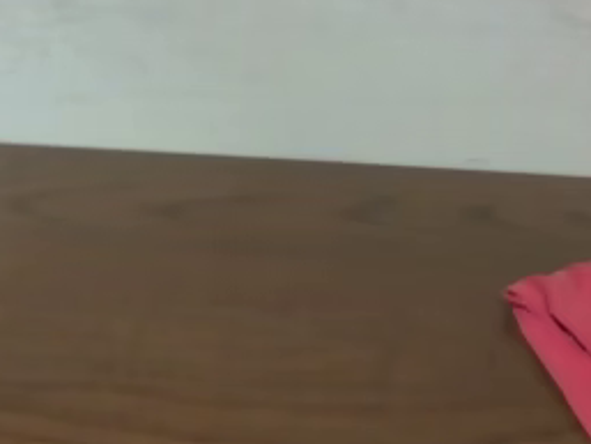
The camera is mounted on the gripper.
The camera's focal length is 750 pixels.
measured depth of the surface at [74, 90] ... 0.610 meters
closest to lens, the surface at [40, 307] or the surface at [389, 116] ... the surface at [40, 307]
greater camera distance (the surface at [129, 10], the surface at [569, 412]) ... the surface at [129, 10]
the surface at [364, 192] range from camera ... 0.566 meters
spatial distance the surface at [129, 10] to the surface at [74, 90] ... 0.082 meters
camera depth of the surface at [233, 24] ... 0.574 meters
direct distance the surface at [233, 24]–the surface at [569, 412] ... 0.373 meters
